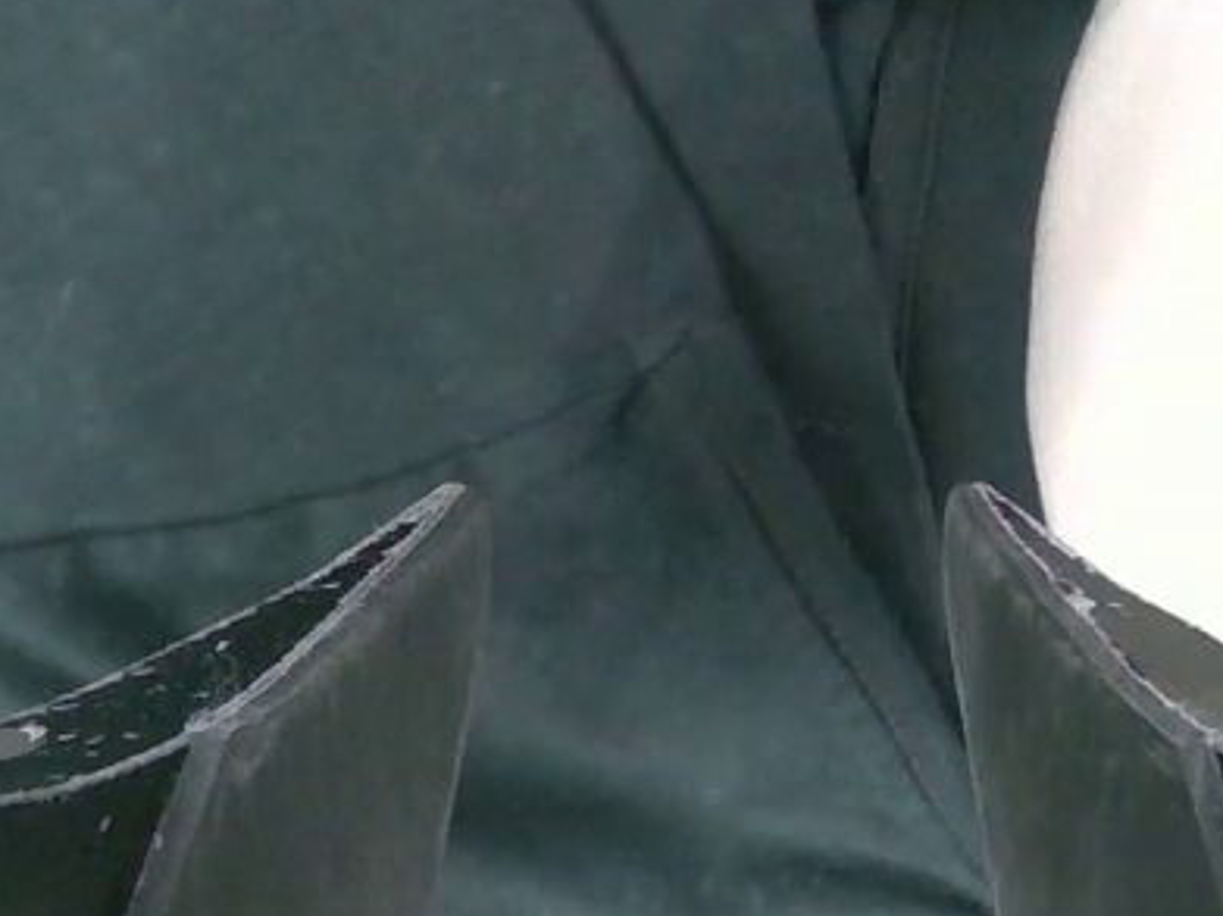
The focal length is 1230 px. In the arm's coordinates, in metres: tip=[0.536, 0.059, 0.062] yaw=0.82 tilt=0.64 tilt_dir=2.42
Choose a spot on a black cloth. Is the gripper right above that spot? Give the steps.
Black cloth: at (373, 51)
Spot straight below the gripper: (721, 422)
Gap right in the image ≈ -0.048 m
Gap up in the image ≈ 0.053 m
Image right, in the arm's axes = (cos(yaw), sin(yaw)) = (cos(0.82), sin(0.82)) = (0.682, 0.731)
Image up, in the arm's axes = (-sin(yaw), cos(yaw)) = (-0.731, 0.682)
Move = gap right × image right + gap up × image up = -0.048 × (0.682, 0.731) + 0.053 × (-0.731, 0.682) = (-0.071, 0.001) m
New position = tip + move = (0.536, 0.059) + (-0.071, 0.001) = (0.465, 0.060) m
Distance to move = √((-0.071)² + 0.001²) = 0.071 m
Lined up (within 0.02 m)? 0.071 ≥ 0.02, so no
